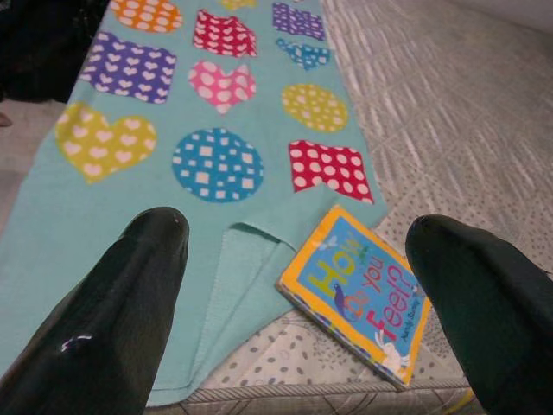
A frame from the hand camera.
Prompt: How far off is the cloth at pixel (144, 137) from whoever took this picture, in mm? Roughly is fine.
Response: 467

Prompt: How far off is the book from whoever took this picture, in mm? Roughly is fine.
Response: 429

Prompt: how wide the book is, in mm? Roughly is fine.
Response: 180

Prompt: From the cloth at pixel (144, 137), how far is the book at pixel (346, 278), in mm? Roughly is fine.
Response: 320

